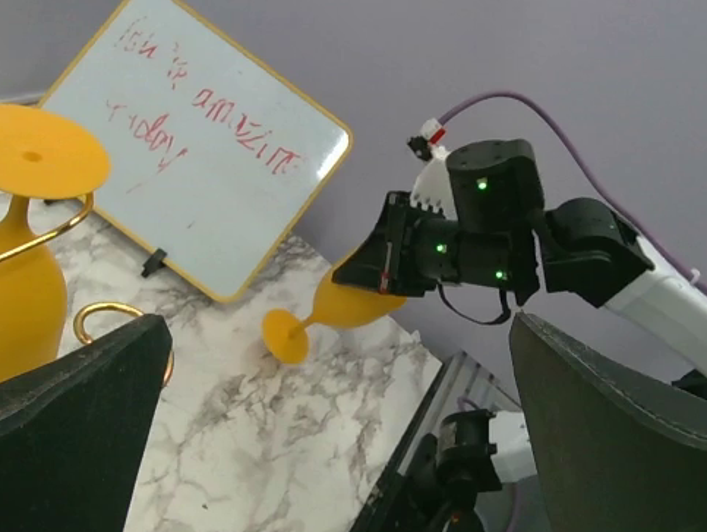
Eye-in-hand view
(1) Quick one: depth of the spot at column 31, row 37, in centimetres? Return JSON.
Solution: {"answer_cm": 77.3}
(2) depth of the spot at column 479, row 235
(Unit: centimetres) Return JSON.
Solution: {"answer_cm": 48.3}
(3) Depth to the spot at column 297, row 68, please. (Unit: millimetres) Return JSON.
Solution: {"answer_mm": 887}
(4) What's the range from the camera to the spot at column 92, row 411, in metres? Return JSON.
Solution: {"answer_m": 0.109}
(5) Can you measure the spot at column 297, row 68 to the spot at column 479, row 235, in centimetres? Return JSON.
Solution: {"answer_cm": 52.9}
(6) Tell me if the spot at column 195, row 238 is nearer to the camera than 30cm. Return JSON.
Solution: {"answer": false}
